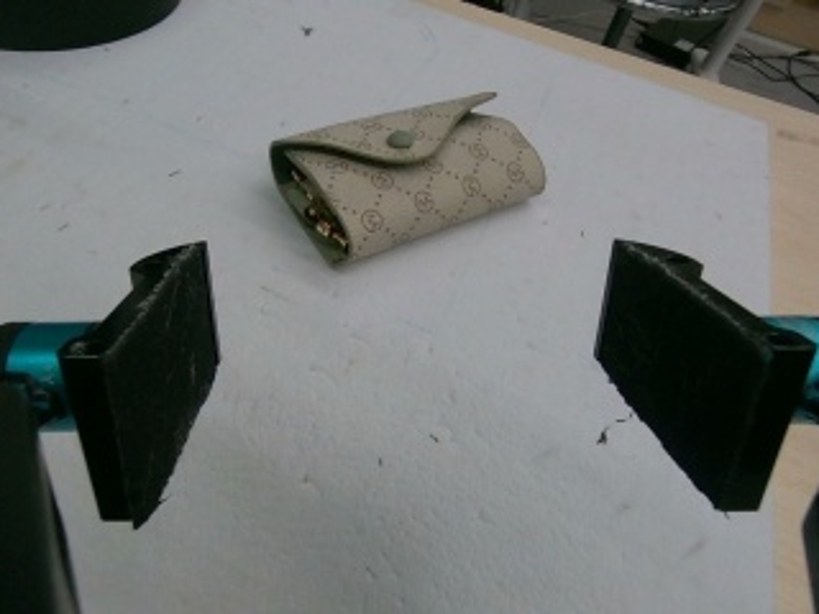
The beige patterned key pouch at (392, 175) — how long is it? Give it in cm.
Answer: It's 10 centimeters long.
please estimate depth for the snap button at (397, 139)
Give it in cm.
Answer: Around 22 centimeters.
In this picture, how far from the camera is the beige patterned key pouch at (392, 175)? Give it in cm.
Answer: Looks like 21 centimeters.
